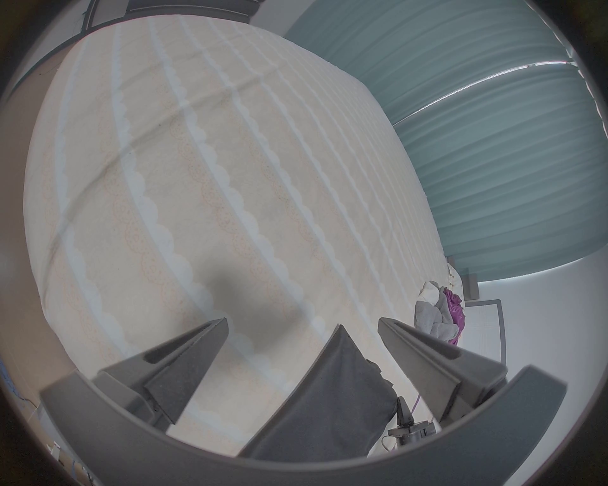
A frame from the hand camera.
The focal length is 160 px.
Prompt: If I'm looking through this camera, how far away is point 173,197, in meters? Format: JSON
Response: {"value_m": 0.119}

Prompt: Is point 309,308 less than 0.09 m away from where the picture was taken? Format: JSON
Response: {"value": false}

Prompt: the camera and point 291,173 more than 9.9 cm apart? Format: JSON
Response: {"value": true}

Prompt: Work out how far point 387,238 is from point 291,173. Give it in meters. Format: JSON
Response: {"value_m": 0.265}

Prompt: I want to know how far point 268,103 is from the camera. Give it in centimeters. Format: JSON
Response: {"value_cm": 21.1}

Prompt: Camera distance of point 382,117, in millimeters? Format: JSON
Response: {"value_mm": 748}

